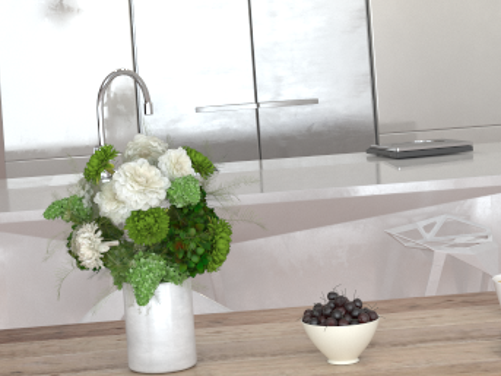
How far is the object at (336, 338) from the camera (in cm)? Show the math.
Opposite edges: (302, 328), (378, 323)
Actual size: about 14.1 cm
Apparent size = sqrt((378 - 302)^2 + (328 - 323)^2) = 76 px
Focal length: about 1300 px
Depth = focal length * actual size / apparent size = 1300 * 14.1 / 76 = 241.2 cm
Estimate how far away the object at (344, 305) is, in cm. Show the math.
Opposite edges: (302, 317), (378, 315)
Actual size: about 14.1 cm
Apparent size = sqrt((378 - 302)^2 + (317 - 315)^2) = 76 px
Depth = focal length * actual size / apparent size = 1300 * 14.1 / 76 = 241.2 cm
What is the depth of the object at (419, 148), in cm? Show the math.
Opposite edges: (367, 153), (472, 144)
Actual size: about 39.6 cm
Apparent size = sqrt((472 - 367)^2 + (153 - 144)^2) = 105 px
Depth = focal length * actual size / apparent size = 1300 * 39.6 / 105 = 490.3 cm
